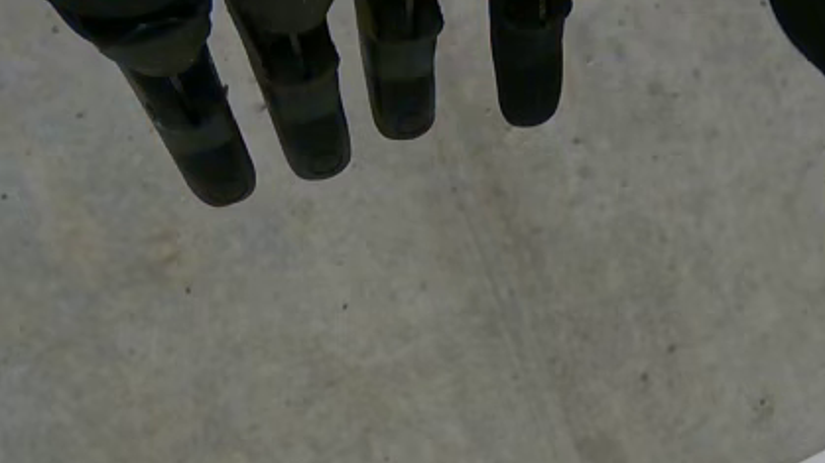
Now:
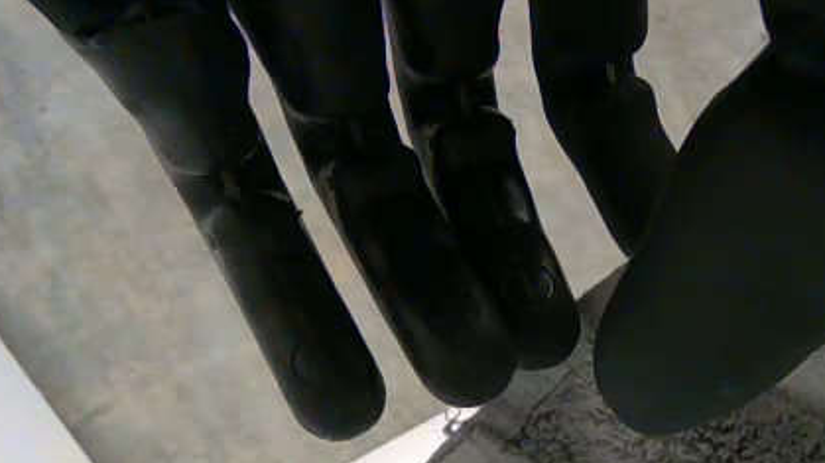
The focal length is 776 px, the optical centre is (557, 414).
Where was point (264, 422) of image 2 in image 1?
out of view
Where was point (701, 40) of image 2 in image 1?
[585, 379]
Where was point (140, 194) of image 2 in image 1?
out of view
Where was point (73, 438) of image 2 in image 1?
out of view
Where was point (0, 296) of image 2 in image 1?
out of view
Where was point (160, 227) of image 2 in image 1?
out of view
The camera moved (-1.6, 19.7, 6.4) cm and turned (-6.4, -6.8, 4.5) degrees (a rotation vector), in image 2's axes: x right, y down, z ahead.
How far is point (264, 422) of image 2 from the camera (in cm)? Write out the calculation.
In image 1: out of view, so can't triangulate
Depth by eye ≈ 64.3 cm
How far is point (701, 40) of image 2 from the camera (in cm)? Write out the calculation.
In image 1: (585, 379)
Lens distortion: small
Without the rotation = (585, 379) rotated by (6.4, 6.8, -4.5) degrees = (673, 285)
Shift in y = 285 - 40 = 245 px
Pixels from centre = 285 - 414 = -129 px
Depth = (focal length × move down - pixels from centre × move ahead) / shift = (776 × 19.7 - (-129) × 6.4) / 245 = (15287.2 - (-825.6)) / 245 = 16112.8 / 245 = 65.8 cm
